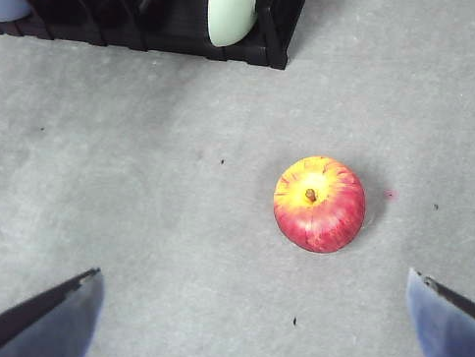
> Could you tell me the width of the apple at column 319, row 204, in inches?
Around 2.7in.
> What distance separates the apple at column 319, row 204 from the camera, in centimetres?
Around 32.2cm.
